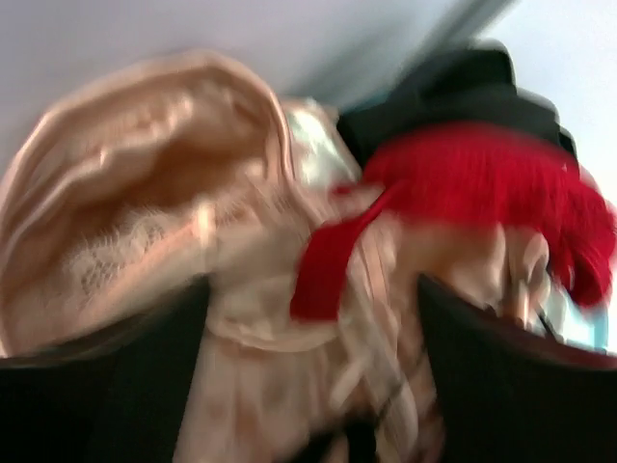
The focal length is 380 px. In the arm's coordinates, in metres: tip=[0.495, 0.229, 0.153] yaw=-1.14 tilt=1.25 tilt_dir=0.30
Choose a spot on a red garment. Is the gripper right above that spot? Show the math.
Red garment: pixel (482, 193)
Where the gripper would land: (304, 283)
Gap right in the image ≈ 0.071 m
Gap up in the image ≈ 0.039 m
Image right, in the arm's axes = (cos(yaw), sin(yaw)) = (cos(-1.14), sin(-1.14)) = (0.418, -0.909)
Image up, in the arm's axes = (-sin(yaw), cos(yaw)) = (0.909, 0.418)
Move = gap right × image right + gap up × image up = 0.071 × (0.418, -0.909) + 0.039 × (0.909, 0.418) = (0.065, -0.048) m
Target = tip + move = (0.495, 0.229) + (0.065, -0.048) = (0.560, 0.181) m
Distance to move = √(0.065² + (-0.048)²) = 0.081 m
Lined up (within 0.02 m)? 0.081 ≥ 0.02, so no
